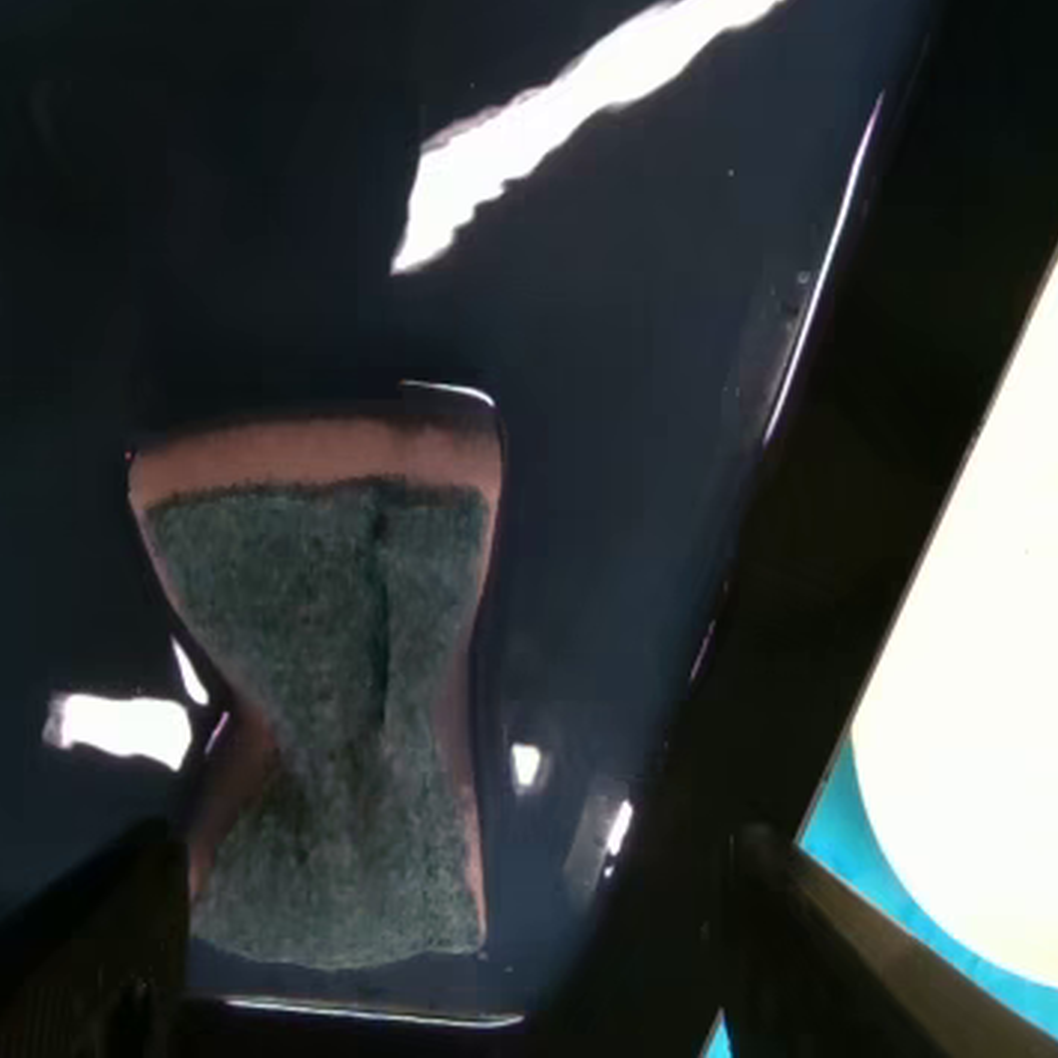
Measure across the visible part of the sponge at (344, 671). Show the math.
True size ≈ 9.4 cm
Edge pixels: (308, 418), (386, 964)
Size in pixels = √((386 − 308)² + (964 − 418)²) = 552 px
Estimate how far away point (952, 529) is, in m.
0.17
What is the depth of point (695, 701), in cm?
17.8
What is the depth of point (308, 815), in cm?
15.6
